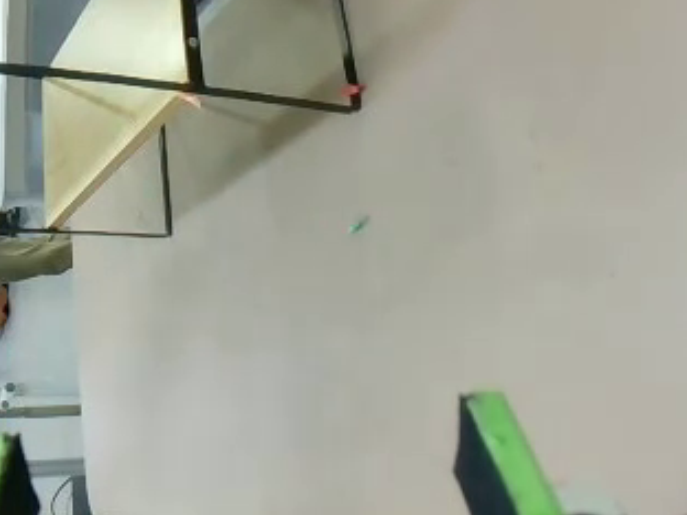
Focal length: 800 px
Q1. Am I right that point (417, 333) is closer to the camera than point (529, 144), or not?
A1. no

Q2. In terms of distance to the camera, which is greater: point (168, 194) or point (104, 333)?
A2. point (104, 333)

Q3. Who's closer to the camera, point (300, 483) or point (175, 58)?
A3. point (175, 58)

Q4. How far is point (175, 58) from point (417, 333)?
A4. ~28.2 centimeters

